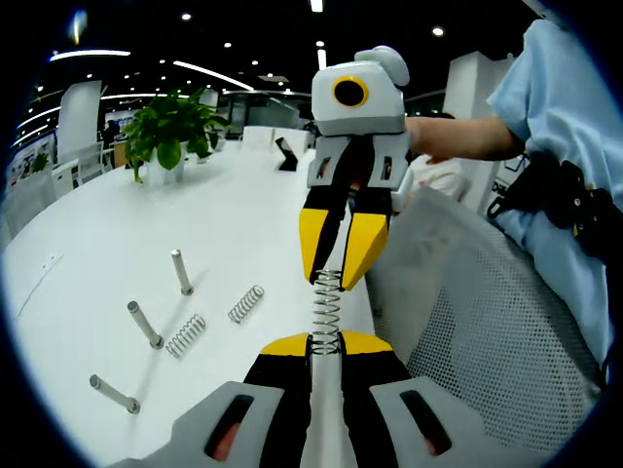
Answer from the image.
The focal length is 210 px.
Which is more close to camera, the spot at 199,322 or the spot at 235,95? Reply in plain English.

Of the two, the spot at 199,322 and the spot at 235,95, the one nearest the camera is the spot at 199,322.

Judge whether the spot at 425,308 lies more than 9 cm away from the camera.

Yes

how far past the spot at 218,351 is the spot at 272,325, depth-wise
Reply in plain English.

The spot at 272,325 is more remote from the camera than the spot at 218,351 by 4.3 cm.

Quick one: how much further out is the spot at 190,167 than the spot at 458,351? Reply in plain English.

Measured from the camera, the spot at 190,167 sits behind the spot at 458,351 by 56.0 cm.

